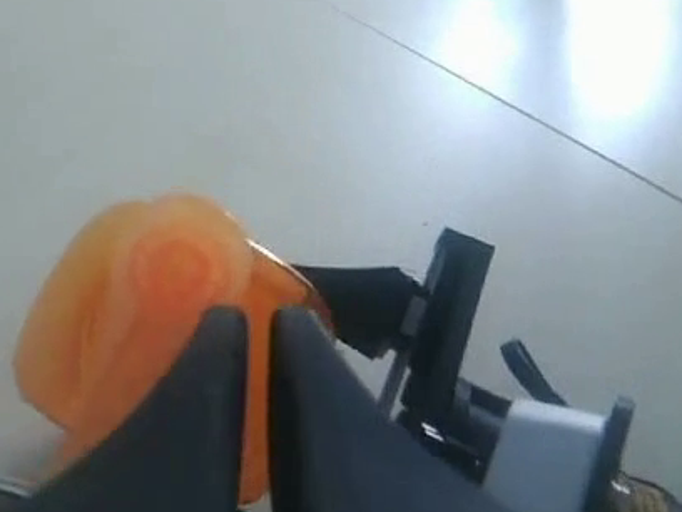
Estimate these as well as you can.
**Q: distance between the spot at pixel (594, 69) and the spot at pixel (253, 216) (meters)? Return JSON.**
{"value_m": 0.409}

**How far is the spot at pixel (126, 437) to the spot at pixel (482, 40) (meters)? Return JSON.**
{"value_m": 0.722}

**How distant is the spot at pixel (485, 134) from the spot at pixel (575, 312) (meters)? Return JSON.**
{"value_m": 0.170}

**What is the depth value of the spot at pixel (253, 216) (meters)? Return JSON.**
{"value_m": 0.530}

